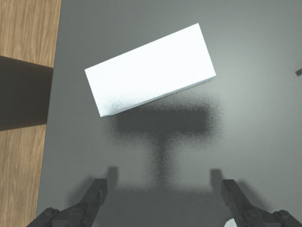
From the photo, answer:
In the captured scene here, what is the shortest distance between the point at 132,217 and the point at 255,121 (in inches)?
5.38

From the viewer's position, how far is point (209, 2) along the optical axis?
18.7cm

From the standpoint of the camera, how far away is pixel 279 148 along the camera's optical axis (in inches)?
7.20

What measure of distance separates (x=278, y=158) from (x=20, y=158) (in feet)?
3.624

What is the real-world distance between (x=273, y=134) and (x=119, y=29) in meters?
0.155

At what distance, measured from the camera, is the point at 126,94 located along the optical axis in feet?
0.576

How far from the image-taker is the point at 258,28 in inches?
7.14

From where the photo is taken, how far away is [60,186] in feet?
0.729

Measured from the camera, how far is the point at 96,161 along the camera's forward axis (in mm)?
214

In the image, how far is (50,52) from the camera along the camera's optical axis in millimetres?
978

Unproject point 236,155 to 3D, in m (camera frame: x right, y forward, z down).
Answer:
(0.071, 0.189, 0.035)

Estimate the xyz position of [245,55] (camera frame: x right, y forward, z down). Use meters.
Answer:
(0.075, 0.184, -0.046)

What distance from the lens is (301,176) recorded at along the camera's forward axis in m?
0.181

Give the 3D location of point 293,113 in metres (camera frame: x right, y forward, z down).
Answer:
(0.112, 0.180, 0.000)

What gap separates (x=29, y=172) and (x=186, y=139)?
1.038 m

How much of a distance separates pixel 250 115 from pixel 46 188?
0.200 meters

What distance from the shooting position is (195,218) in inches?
7.83
